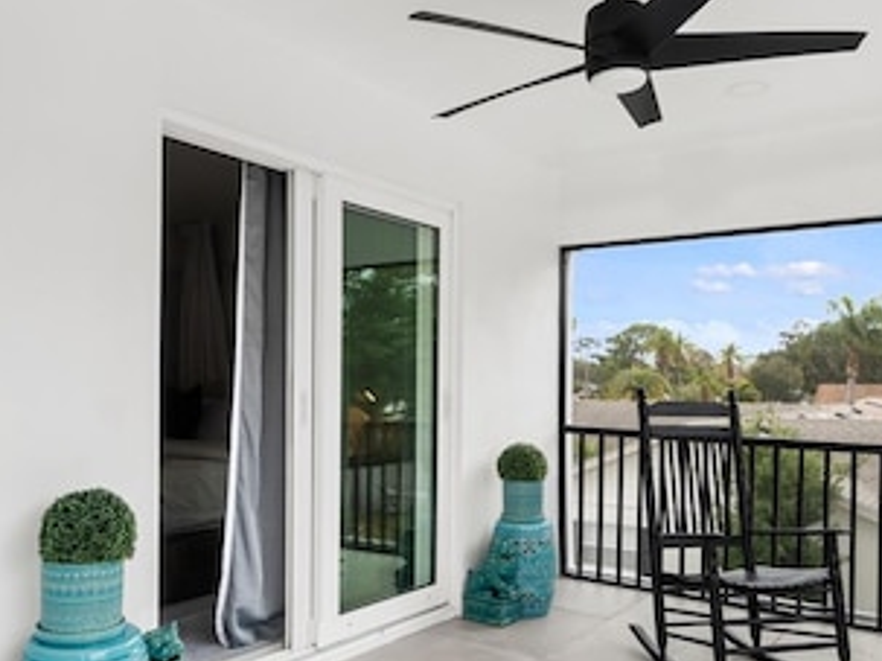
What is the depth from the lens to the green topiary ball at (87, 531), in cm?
239.5
